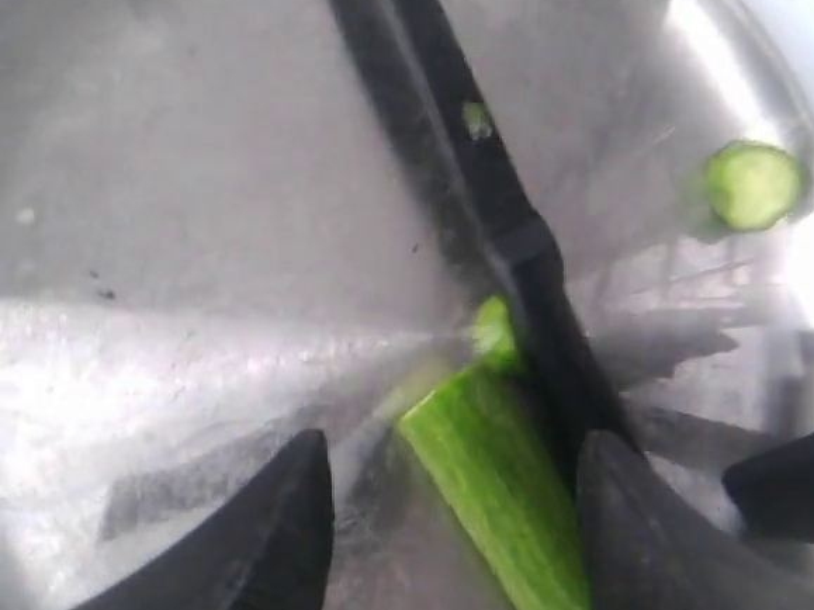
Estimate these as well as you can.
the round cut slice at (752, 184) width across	0.032 m
